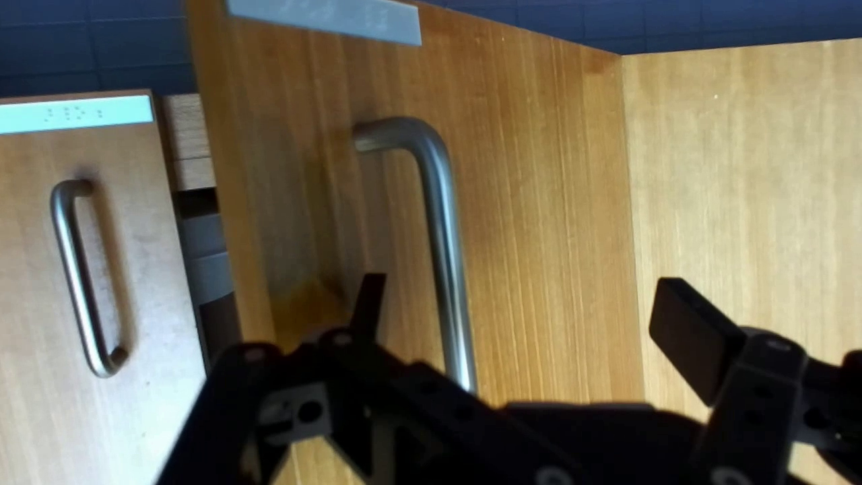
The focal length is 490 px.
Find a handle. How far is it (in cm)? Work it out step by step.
Location: (103, 361)
Opposite edges: (67, 180), (108, 376)
Span in pixels = √((108 − 67)² + (376 − 180)²) = 200 px
True span ≈ 10.2 cm
Depth = focal length × true span / span in pixels = 490 × 10.2 / 200 = 25.0 cm
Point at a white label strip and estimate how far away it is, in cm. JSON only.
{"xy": [124, 110], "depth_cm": 27.2}
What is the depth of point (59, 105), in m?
0.264
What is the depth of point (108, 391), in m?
0.279
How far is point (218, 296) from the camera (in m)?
0.420
